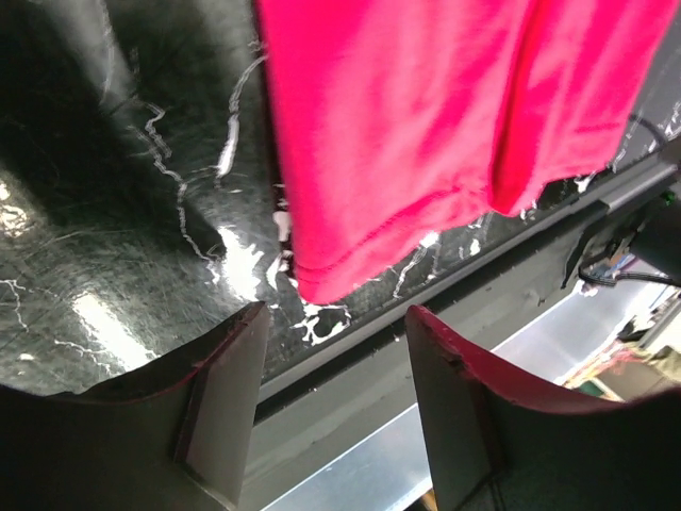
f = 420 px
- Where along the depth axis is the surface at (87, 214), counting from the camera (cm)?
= 11.3
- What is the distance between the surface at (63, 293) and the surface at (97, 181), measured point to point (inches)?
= 1.5
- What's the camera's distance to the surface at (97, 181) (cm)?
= 10.9
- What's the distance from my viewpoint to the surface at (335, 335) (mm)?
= 227
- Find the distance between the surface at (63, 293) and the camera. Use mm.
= 123
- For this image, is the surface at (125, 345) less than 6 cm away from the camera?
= No.
